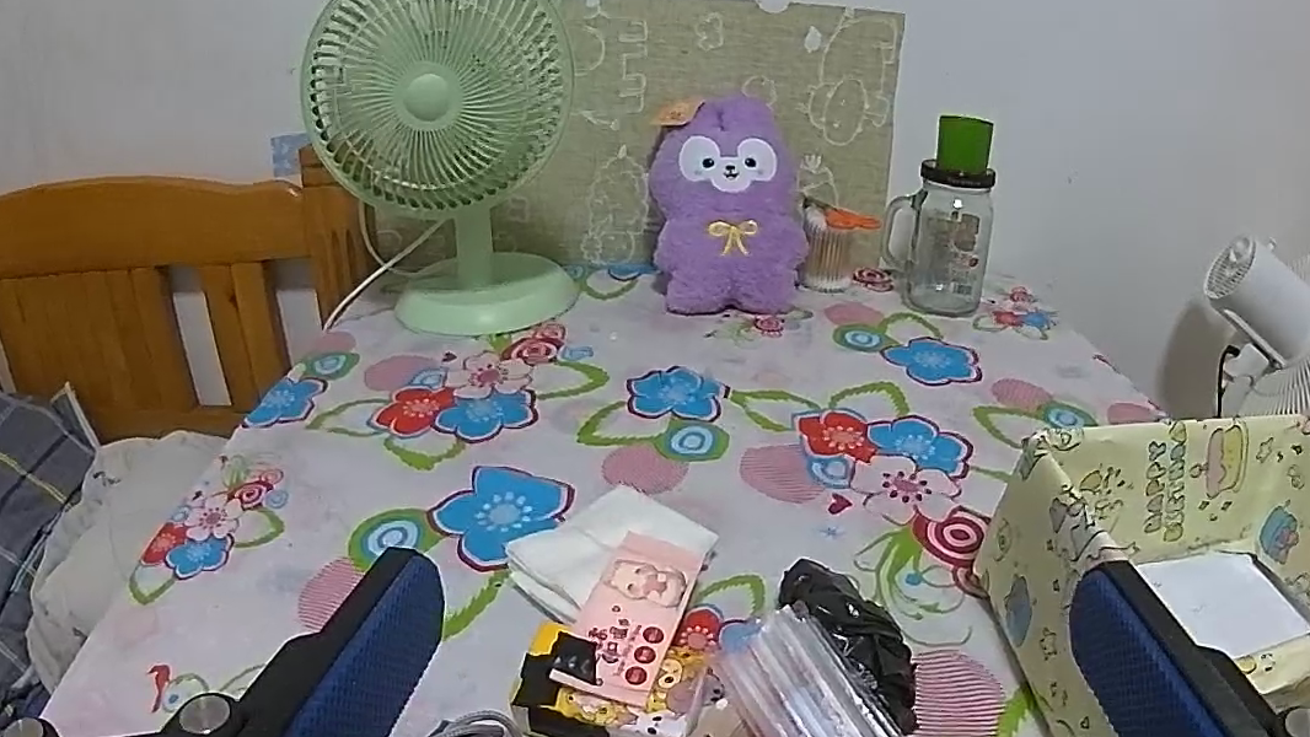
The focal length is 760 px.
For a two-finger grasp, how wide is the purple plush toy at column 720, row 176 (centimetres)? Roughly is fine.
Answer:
12 cm
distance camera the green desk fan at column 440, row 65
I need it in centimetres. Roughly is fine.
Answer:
49 cm
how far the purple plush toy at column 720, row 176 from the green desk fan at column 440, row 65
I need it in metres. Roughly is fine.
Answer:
0.28 m
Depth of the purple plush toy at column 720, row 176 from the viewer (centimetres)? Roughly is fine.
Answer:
68 cm
